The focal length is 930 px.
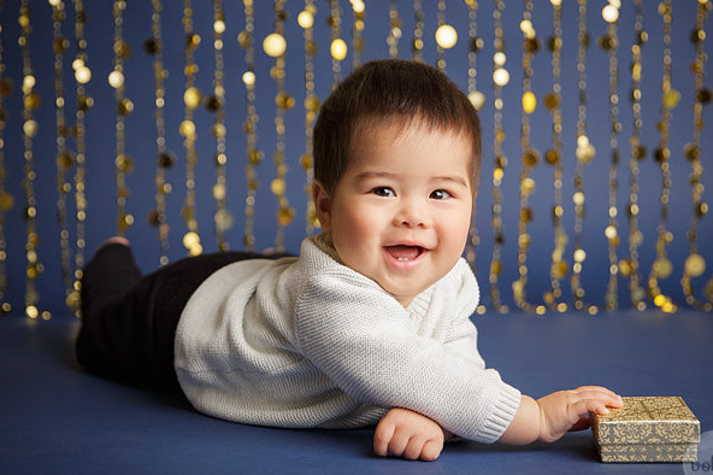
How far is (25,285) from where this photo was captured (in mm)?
2658

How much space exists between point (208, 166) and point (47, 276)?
561 millimetres

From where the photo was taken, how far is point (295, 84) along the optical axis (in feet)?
9.01

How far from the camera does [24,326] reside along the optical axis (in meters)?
2.29

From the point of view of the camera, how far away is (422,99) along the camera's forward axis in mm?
1251

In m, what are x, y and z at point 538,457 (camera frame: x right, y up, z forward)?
(0.24, -0.28, 1.20)

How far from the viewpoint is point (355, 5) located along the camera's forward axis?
8.01 ft

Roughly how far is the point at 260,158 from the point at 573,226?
955 mm

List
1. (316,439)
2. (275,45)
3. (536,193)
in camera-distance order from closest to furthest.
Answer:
(316,439)
(275,45)
(536,193)

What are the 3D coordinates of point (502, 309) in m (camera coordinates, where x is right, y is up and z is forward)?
(0.39, -0.19, 2.47)

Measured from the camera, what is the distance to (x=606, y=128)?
2.75 metres

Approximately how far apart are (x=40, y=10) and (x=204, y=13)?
0.46 metres

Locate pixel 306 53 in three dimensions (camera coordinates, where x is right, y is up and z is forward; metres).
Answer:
(-0.14, 0.51, 2.60)

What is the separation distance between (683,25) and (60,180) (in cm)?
186

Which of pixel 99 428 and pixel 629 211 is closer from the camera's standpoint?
pixel 99 428

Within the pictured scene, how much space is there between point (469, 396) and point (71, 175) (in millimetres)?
1829

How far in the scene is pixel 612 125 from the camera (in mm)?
2521

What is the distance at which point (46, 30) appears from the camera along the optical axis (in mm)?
2669

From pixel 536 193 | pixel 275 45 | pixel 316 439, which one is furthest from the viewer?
pixel 536 193

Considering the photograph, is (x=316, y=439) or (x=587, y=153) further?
(x=587, y=153)

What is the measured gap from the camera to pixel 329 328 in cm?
123

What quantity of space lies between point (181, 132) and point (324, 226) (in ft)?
4.43
